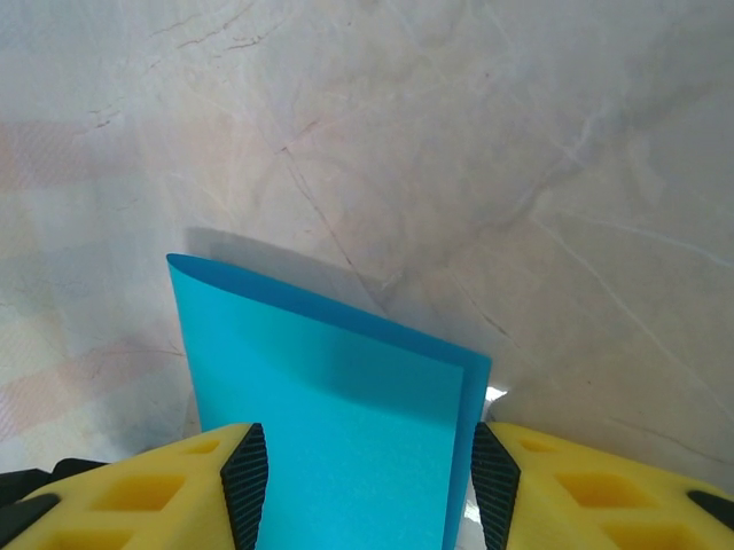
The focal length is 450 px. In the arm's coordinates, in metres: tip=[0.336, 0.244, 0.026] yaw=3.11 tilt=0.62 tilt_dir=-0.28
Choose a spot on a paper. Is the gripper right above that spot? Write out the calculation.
Paper: pixel (333, 391)
Going straight down, the gripper lands at: (397, 419)
Gap right in the picture ≈ -0.017 m
Gap up in the picture ≈ 0.001 m
Picture right, in the arm's axes = (cos(yaw), sin(yaw)) = (cos(3.11), sin(3.11)) = (-1.000, 0.032)
Picture up, in the arm's axes = (-sin(yaw), cos(yaw)) = (-0.032, -1.000)
Move = gap right · picture right + gap up · picture up = -0.017 · (-1.000, 0.032) + 0.001 · (-0.032, -1.000) = (0.017, -0.002) m
New position = tip + move = (0.336, 0.244) + (0.017, -0.002) = (0.353, 0.242) m
Length of the move = √(0.017² + (-0.002)²) = 0.017 m
Lined up (within 0.02 m)? 0.017 < 0.02, so yes
